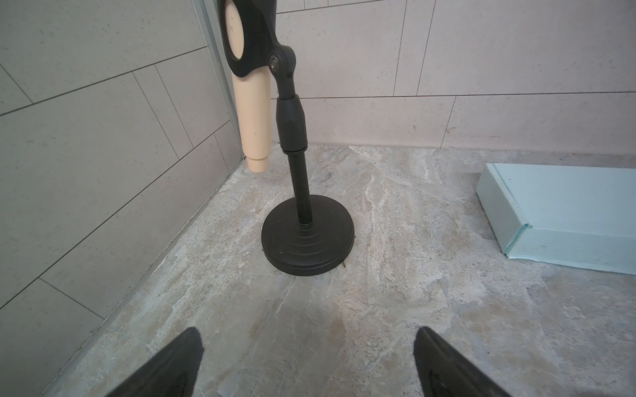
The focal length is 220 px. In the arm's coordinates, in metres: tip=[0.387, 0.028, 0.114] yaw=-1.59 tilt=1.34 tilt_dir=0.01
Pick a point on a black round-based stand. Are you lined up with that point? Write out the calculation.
Black round-based stand: at (308, 237)
Spot straight below the gripper: below the image
Gap right in the image ~ -0.005 m
Gap up in the image ~ 0.136 m
Image right, in the arm's axes = (cos(yaw), sin(yaw)) = (cos(-1.59), sin(-1.59)) = (-0.019, -1.000)
Image up, in the arm's axes = (-sin(yaw), cos(yaw)) = (1.000, -0.019)
Move = gap right * image right + gap up * image up = -0.005 * (-0.019, -1.000) + 0.136 * (1.000, -0.019) = (0.136, 0.002) m
Goal = tip + move = (0.387, 0.028) + (0.136, 0.002) = (0.523, 0.030) m
Distance to move = sqrt(0.136**2 + 0.002**2) = 0.136 m
Lined up (within 0.02 m)? 0.136 >= 0.02, so no
